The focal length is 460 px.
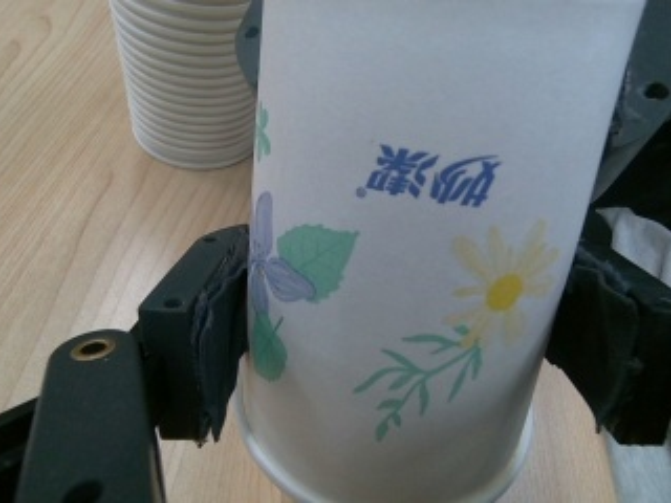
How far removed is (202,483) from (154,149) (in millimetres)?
167

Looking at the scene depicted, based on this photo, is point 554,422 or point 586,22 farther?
point 554,422

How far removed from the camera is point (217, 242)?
3.72 inches

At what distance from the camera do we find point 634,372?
0.071 m

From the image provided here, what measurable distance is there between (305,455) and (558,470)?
155 mm

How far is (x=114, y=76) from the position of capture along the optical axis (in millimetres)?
282

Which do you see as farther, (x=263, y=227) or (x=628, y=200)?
(x=628, y=200)

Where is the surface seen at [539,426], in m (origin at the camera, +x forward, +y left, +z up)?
(0.199, -0.091, -0.078)

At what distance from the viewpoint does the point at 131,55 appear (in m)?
0.208

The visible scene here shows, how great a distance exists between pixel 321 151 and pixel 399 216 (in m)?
0.014

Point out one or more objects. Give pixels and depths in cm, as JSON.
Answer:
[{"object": "paper cup", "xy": [405, 239], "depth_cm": 6.4}]

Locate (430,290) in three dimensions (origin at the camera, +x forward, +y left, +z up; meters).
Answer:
(0.067, -0.014, -0.006)

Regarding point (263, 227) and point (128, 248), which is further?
point (128, 248)

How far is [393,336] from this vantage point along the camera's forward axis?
0.070m

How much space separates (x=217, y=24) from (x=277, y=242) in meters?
0.153

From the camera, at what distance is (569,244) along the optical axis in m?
0.073

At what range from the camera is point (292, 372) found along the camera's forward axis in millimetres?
80

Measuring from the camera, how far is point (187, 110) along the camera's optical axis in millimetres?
221
